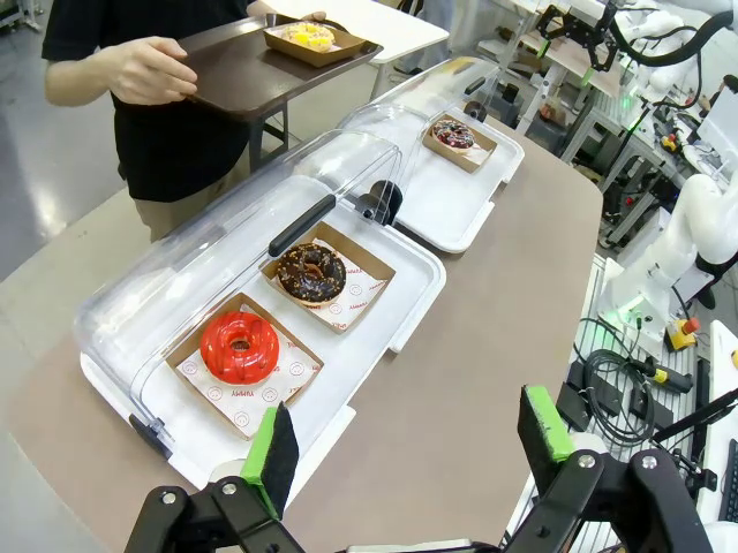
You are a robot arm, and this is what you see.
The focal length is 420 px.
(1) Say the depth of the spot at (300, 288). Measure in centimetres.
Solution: 57.1 cm.
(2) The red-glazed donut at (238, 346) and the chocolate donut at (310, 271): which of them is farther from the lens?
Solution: My answer is the chocolate donut.
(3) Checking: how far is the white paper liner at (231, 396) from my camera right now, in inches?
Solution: It's 18.0 in away.
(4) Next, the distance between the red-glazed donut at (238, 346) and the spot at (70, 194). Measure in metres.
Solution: That's roughly 1.669 m.
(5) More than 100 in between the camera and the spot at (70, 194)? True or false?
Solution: False.
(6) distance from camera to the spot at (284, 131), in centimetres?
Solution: I'd estimate 159.4 cm.
